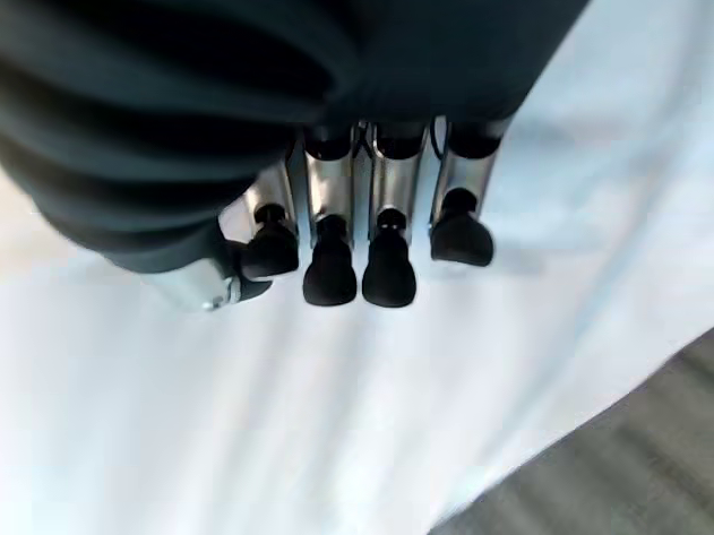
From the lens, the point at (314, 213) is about 109 mm away.
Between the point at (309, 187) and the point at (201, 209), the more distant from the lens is the point at (309, 187).
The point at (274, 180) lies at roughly 100 mm from the camera.
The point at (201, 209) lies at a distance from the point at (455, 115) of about 51 mm.
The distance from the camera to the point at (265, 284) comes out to 120 mm.
